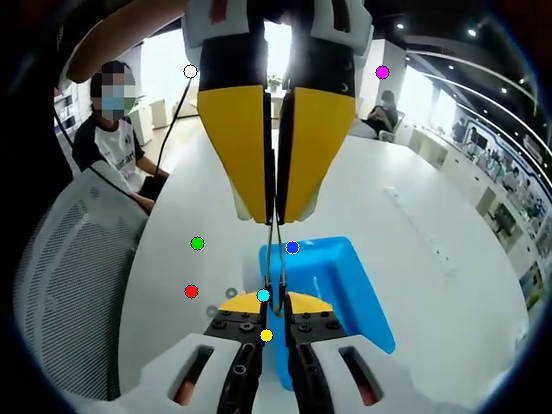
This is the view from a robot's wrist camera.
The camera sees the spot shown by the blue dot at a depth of 22 cm.
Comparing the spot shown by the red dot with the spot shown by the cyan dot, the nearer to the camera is the spot shown by the cyan dot.
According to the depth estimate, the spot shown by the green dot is 27 cm from the camera.
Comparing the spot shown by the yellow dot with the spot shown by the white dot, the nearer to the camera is the spot shown by the yellow dot.
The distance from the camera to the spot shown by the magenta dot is 241 cm.
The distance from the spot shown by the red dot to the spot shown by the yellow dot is 11 cm.
